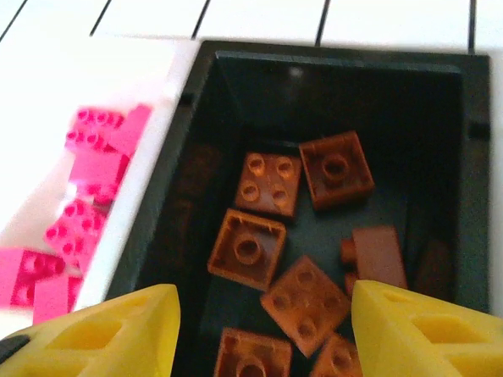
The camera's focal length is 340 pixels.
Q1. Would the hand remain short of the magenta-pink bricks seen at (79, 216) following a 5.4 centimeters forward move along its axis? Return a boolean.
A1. True

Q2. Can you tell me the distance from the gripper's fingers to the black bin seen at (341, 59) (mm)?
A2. 99 millimeters.

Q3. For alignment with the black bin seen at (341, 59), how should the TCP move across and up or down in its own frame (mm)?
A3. To center the black bin seen at (341, 59) on the tool axis, the gripper moves 33 millimeters to the right and 54 millimeters up.

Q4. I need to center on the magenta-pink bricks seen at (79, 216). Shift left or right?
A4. Left, as far as I can tell.

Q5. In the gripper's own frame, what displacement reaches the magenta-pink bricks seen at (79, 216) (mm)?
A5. It's 107 millimeters to the left, 36 millimeters down and 97 millimeters forward in the gripper's frame.

